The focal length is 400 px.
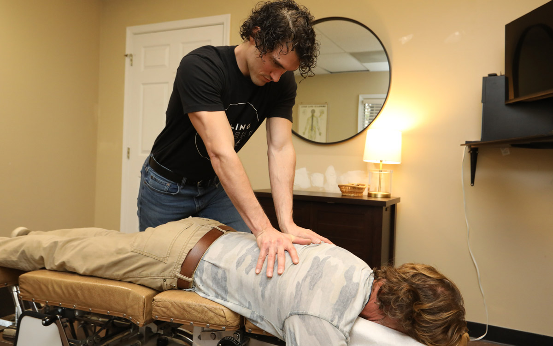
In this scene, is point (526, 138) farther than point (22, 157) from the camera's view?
No

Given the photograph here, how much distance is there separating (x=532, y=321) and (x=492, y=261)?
1.30 ft

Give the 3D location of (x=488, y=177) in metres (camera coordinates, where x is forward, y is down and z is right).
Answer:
(2.48, 0.03, 1.31)

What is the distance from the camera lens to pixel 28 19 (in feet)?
10.1

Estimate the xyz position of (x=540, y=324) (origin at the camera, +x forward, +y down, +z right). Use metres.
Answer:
(2.37, 0.89, 1.56)

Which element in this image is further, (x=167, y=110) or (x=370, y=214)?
(x=370, y=214)

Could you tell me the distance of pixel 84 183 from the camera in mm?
3654

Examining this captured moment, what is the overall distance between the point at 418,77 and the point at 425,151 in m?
0.49

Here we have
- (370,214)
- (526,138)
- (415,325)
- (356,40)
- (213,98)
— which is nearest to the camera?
(415,325)

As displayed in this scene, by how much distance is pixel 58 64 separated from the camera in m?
3.35

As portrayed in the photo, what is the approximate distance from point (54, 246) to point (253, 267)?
73 cm

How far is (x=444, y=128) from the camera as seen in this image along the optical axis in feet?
8.57

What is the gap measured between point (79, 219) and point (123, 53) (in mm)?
1548

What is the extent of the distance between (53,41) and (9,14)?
39 cm

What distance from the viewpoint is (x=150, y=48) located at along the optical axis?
3.54 meters

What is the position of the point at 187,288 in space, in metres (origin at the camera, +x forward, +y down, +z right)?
(1.25, 0.36, -0.27)

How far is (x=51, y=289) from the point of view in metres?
1.30

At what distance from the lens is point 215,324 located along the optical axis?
1146 mm

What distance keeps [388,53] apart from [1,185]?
2925 millimetres

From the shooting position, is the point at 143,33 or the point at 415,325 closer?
the point at 415,325

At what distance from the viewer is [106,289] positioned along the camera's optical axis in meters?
1.25

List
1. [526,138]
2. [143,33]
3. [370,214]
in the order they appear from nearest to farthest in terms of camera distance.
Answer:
1. [526,138]
2. [370,214]
3. [143,33]

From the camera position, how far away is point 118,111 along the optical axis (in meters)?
3.67
